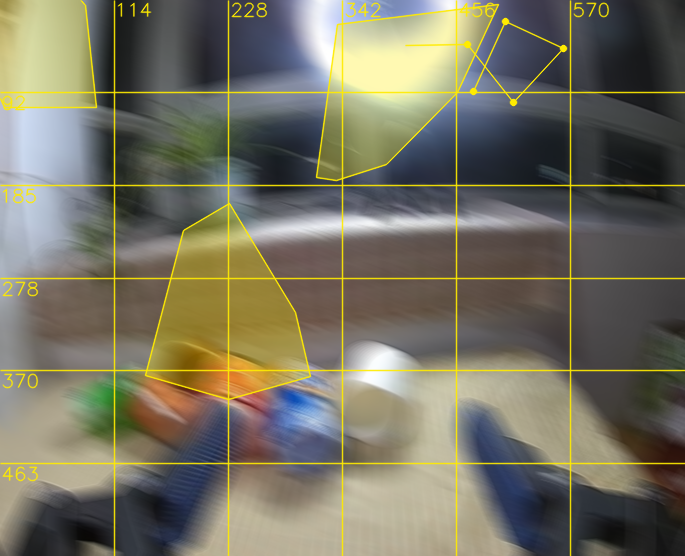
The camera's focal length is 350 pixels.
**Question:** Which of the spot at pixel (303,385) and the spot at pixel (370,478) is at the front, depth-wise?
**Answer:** spot at pixel (370,478)

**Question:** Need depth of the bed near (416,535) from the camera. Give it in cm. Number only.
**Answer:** 21.4

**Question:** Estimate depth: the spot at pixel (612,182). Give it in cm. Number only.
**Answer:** 111.7

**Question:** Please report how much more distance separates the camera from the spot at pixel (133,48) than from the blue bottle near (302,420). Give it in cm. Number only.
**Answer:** 60.9

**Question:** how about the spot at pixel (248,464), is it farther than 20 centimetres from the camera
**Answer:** yes

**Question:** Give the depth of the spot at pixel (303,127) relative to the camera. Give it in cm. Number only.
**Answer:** 113.7

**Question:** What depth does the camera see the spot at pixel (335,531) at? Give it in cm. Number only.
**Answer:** 22.6

